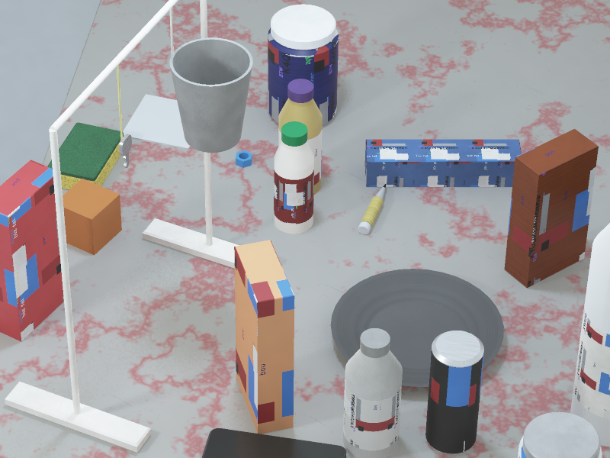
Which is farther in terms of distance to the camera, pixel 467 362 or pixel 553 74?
pixel 553 74

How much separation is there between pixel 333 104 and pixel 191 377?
0.486 m

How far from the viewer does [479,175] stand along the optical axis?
97.81 inches

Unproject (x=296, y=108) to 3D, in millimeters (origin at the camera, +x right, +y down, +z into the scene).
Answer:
(-10, -139, 2405)

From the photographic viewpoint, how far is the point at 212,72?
85.98 inches

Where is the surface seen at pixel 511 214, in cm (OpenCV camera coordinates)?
(23.1, -1.6, 232.6)

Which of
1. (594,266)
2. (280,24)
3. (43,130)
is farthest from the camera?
(43,130)

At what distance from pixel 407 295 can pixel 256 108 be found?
0.398m

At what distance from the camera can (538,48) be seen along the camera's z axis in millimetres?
2718

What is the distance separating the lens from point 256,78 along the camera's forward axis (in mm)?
2662

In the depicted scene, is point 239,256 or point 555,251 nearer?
point 239,256

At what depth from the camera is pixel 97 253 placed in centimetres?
239.7

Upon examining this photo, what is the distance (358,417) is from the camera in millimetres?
2117

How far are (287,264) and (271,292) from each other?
320 millimetres

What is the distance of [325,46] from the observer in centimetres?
251.0

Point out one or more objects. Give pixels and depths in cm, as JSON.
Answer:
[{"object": "bottle", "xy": [293, 180], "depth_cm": 237.6}, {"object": "plate", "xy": [415, 317], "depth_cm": 231.4}]

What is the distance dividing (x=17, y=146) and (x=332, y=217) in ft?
5.051

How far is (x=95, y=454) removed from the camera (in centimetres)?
215.5
